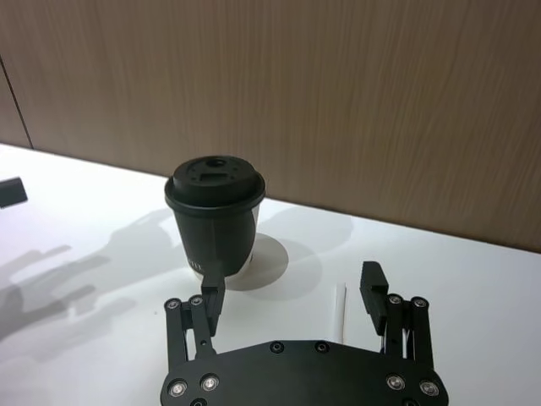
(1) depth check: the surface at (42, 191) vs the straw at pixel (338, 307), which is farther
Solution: the surface at (42, 191)
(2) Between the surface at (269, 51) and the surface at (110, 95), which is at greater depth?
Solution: the surface at (110, 95)
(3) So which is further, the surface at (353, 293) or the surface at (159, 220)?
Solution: the surface at (159, 220)
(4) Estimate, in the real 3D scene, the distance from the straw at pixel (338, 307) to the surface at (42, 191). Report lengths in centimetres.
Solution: 46.4 centimeters
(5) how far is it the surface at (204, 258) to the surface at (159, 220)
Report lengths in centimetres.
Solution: 17.3 centimeters
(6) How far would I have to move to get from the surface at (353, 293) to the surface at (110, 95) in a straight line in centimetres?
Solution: 42.5 centimeters
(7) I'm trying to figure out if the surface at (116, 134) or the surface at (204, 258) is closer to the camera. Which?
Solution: the surface at (204, 258)
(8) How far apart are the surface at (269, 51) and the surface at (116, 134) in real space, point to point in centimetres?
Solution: 27.8 centimeters
